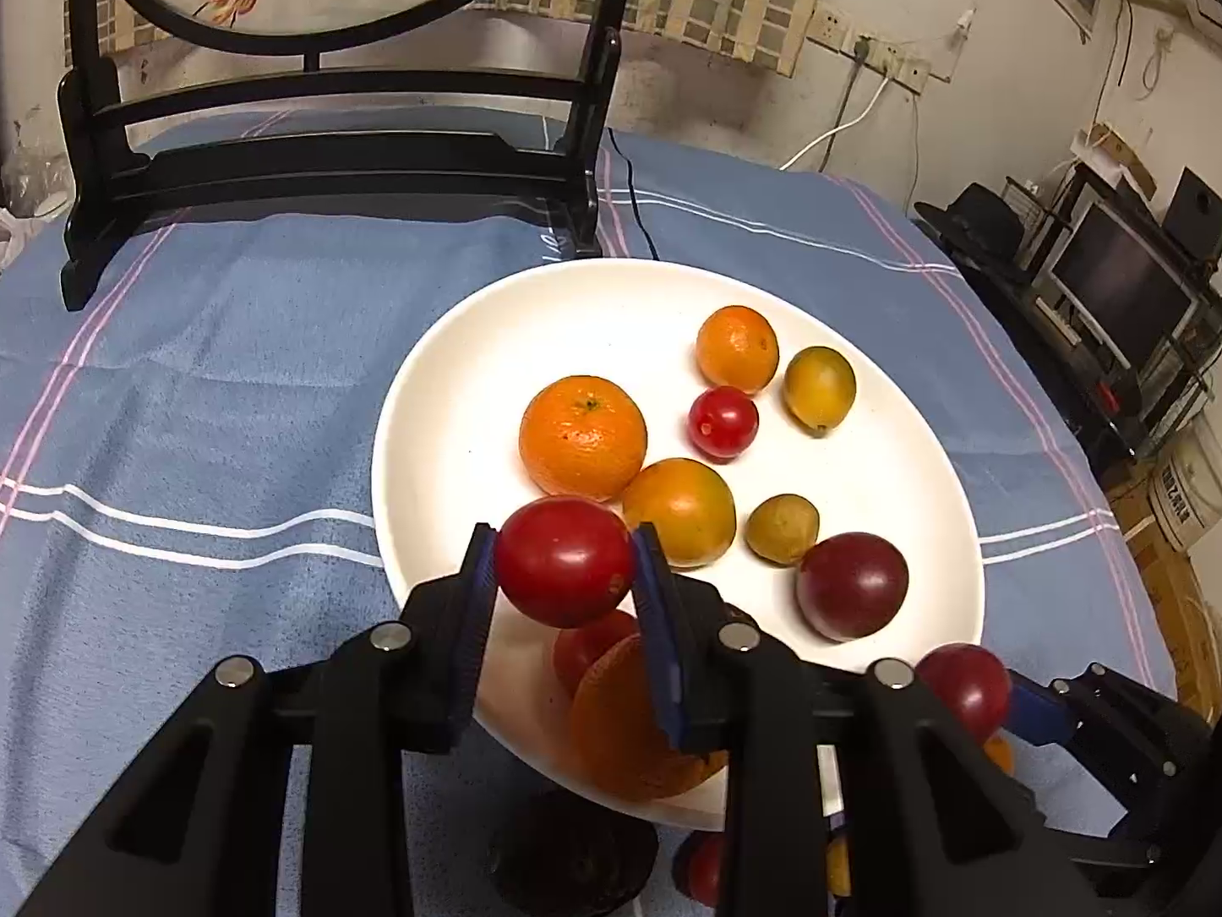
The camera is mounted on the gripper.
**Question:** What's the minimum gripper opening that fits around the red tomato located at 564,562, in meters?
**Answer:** 0.029 m

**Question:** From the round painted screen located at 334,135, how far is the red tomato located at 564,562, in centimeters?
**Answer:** 29.1 cm

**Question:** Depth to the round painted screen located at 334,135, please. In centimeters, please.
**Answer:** 26.3 cm

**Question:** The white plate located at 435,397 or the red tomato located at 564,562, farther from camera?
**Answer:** the white plate

